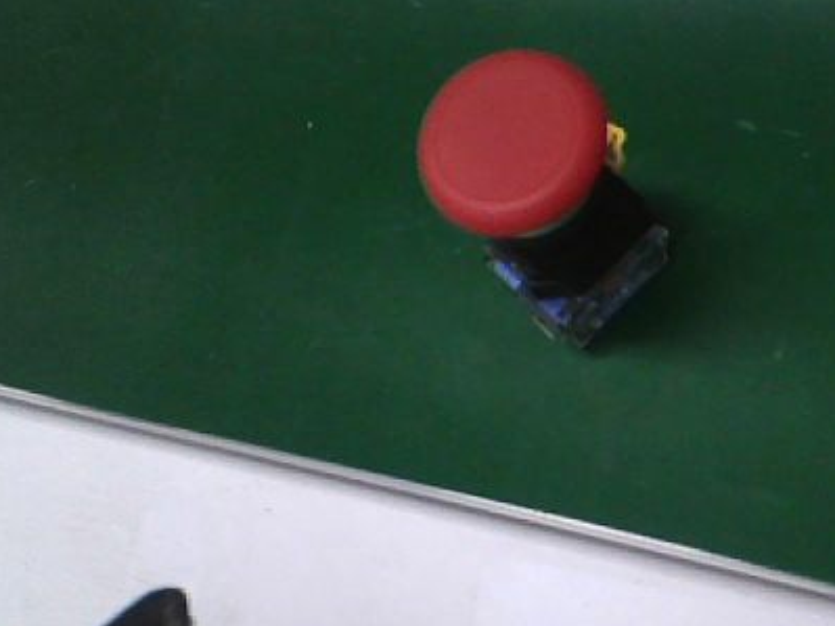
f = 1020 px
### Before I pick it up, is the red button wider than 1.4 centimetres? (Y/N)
Y.

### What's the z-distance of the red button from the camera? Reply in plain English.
The picture puts the red button at a depth of 17.8 centimetres.

